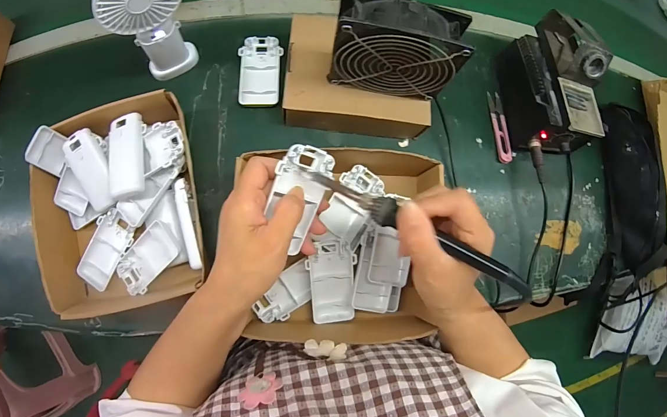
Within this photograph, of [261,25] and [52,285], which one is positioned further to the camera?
[261,25]

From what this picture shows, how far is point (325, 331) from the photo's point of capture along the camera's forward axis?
1.234ft

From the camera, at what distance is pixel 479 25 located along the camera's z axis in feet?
1.539

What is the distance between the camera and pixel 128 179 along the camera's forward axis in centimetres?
33.1

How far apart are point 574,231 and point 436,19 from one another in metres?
0.393

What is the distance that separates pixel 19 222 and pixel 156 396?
1.035 feet

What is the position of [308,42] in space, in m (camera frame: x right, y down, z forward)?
(-0.027, -0.189, 0.379)

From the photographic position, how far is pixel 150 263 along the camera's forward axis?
1.166 ft

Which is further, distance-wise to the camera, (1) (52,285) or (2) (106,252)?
(2) (106,252)

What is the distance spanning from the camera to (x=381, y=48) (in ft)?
0.988

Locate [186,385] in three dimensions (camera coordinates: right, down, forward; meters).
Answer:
(-0.135, 0.164, 0.287)

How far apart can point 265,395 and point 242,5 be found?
468mm

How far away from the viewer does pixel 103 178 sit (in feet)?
1.099

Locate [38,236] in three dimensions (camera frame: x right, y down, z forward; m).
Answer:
(-0.325, 0.028, 0.300)

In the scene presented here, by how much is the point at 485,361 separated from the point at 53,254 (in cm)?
49.7

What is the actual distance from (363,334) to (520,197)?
0.286m

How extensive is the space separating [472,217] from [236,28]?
369 millimetres

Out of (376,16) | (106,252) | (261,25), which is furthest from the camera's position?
(261,25)

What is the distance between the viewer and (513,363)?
13.77 inches

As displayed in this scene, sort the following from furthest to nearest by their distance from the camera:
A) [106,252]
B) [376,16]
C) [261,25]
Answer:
[261,25], [106,252], [376,16]

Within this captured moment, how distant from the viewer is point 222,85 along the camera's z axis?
16.42 inches

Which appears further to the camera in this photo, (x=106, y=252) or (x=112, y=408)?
(x=106, y=252)

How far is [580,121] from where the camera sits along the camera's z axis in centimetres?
37.3
